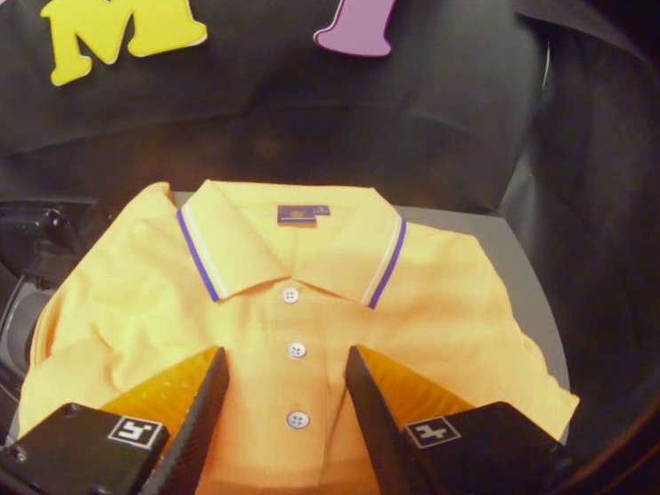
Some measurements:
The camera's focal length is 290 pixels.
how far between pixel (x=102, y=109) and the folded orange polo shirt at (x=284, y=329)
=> Roughly 628 mm.
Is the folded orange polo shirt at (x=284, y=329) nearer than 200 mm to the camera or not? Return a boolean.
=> True
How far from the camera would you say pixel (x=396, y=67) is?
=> Roughly 440 mm.
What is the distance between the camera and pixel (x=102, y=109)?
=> Roughly 381 mm.
